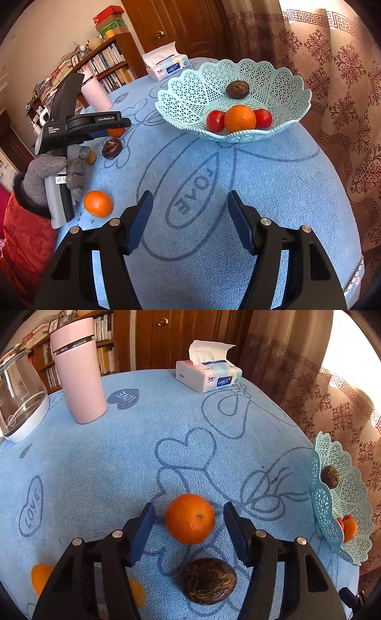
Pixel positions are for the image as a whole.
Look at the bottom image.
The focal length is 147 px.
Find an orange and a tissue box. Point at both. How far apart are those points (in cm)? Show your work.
Orange: pixel (190, 519), depth: about 9.3 cm
Tissue box: pixel (209, 374), depth: about 22.8 cm
Difference across the image: about 20.7 cm
Depth difference = 22.8 - 9.3 = 13.5 cm
Straight-line distance = sqrt(difference across the image^2 + depth difference^2) = sqrt(20.7^2 + 13.5^2) = 24.7 cm
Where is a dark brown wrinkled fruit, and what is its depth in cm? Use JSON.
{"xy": [208, 580], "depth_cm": 7.7}
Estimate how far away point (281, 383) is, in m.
0.612
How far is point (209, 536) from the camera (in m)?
0.117
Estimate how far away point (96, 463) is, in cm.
14.3
